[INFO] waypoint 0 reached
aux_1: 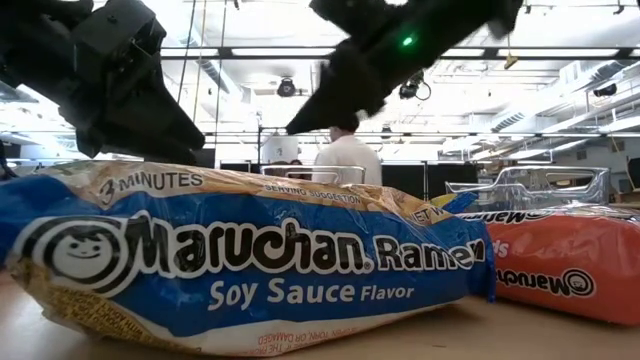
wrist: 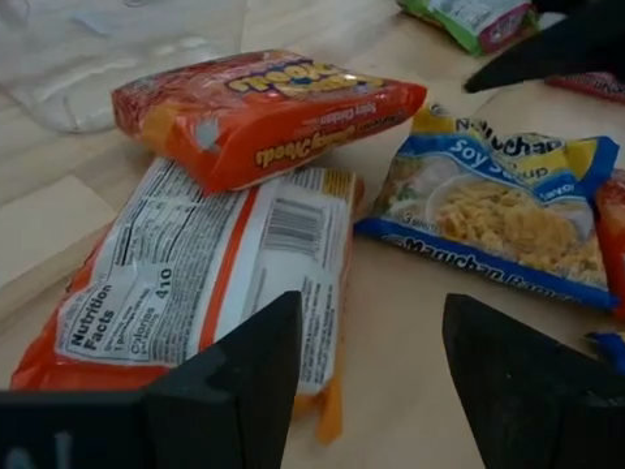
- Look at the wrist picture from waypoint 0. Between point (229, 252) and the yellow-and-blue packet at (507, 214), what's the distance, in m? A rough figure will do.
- 0.15 m
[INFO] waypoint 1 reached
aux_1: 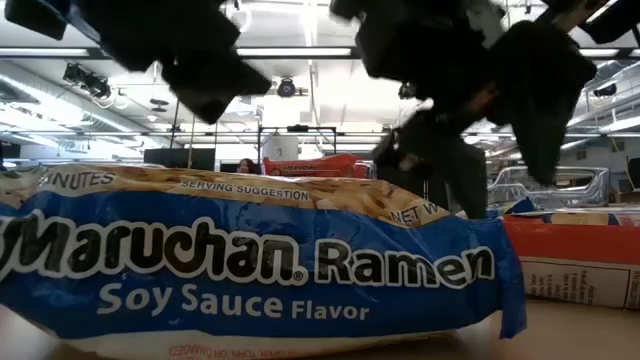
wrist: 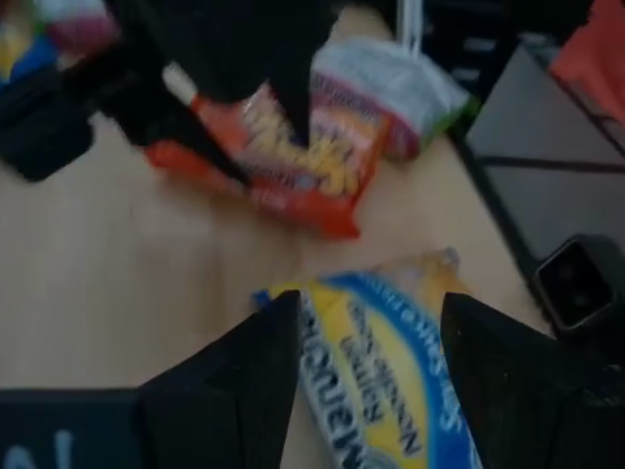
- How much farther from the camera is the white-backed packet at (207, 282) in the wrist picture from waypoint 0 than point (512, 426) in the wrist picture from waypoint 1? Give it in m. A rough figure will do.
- 0.10 m
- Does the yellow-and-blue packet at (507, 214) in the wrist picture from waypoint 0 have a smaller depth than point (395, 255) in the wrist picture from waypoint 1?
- yes
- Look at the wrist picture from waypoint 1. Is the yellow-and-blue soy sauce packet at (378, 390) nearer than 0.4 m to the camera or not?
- yes
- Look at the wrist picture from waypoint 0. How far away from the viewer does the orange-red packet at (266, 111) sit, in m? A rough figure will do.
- 0.20 m
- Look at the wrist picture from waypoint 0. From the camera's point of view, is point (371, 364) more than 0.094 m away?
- yes
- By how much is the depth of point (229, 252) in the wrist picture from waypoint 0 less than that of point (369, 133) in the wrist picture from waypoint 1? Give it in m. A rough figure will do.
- 0.12 m
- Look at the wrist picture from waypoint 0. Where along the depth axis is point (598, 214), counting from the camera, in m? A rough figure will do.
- 0.24 m
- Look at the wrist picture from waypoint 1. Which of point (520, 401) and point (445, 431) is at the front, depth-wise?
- point (520, 401)
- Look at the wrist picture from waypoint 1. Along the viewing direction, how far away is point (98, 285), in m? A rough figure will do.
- 0.23 m
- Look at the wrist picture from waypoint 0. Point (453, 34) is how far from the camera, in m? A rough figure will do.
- 0.42 m
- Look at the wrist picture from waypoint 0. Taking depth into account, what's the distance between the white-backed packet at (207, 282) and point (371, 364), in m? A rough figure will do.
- 0.09 m
